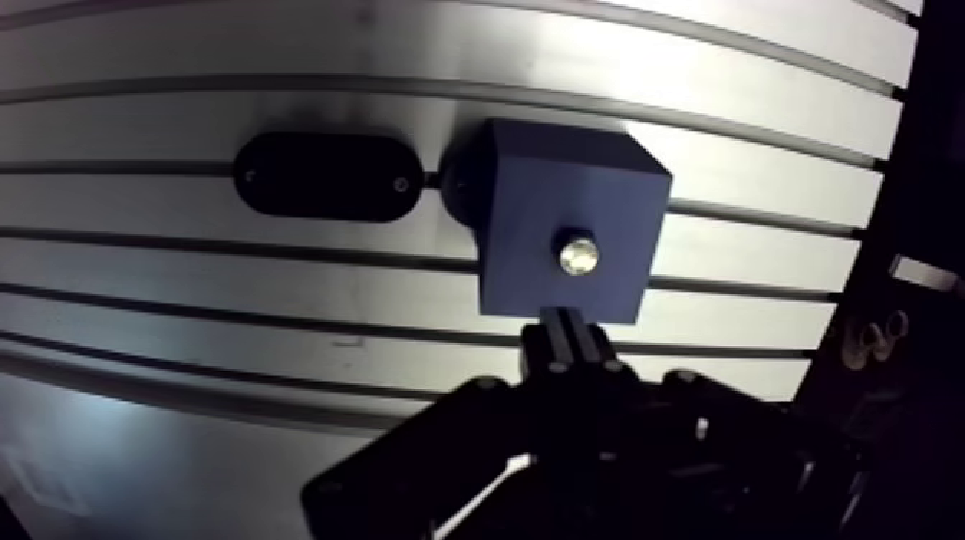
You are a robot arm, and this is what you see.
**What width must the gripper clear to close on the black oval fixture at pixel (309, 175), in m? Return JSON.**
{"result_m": 0.046}

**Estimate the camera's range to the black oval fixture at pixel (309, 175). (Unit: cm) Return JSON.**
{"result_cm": 27.7}

